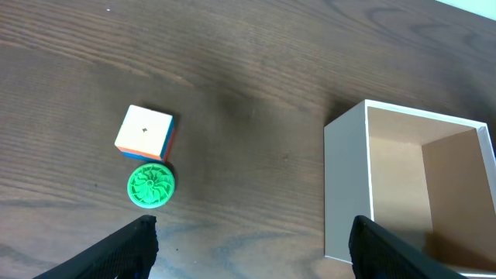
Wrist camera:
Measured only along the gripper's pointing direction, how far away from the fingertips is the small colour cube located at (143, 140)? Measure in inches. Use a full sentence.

The forward distance from the fingertips along the gripper's pointing direction to the small colour cube located at (143, 140) is 7 in.

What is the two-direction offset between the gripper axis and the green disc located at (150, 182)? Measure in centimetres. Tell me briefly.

You'd move 11 cm to the left and 10 cm down.

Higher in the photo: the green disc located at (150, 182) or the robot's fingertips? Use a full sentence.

In the photo, the green disc located at (150, 182) appears higher than the robot's fingertips.

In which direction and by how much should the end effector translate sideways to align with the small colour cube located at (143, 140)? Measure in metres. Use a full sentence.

The lateral move that lines the hand up with the small colour cube located at (143, 140) is 0.12 m to the left.

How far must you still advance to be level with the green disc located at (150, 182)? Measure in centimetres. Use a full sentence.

Moving straight along its axis, the tool tip reaches the level of the green disc located at (150, 182) after 17 cm.

